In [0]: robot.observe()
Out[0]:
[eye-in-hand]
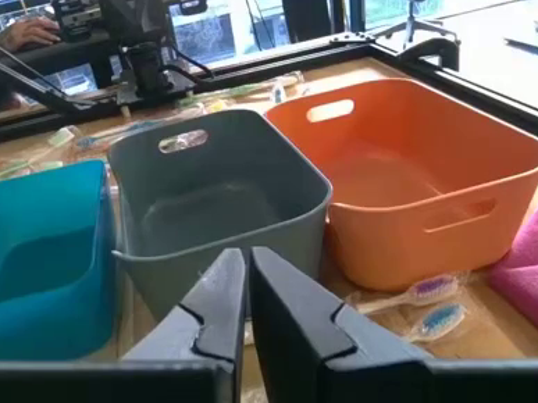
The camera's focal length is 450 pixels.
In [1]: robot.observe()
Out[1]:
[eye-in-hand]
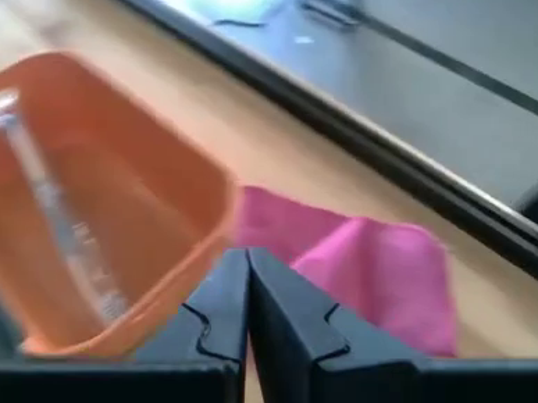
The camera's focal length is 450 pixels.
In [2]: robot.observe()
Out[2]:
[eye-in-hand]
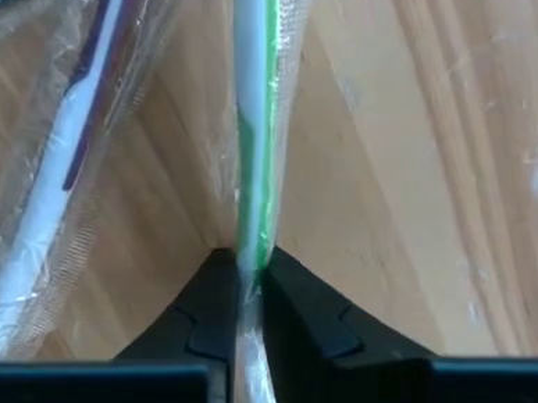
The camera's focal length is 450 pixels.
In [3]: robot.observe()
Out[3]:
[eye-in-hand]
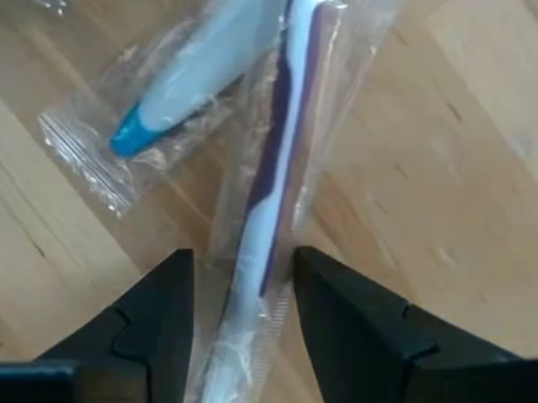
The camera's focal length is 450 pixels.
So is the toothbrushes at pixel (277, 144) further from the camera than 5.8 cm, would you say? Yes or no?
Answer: Yes.
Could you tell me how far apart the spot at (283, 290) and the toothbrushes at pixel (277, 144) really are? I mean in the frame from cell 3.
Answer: Roughly 3.5 cm.
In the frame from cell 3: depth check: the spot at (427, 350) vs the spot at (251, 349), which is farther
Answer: The spot at (251, 349).
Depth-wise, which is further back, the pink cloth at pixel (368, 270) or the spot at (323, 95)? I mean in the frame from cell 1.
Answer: The spot at (323, 95).
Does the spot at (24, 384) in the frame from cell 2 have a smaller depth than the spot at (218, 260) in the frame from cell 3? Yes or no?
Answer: Yes.
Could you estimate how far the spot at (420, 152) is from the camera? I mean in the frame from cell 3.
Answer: Roughly 10.2 cm.
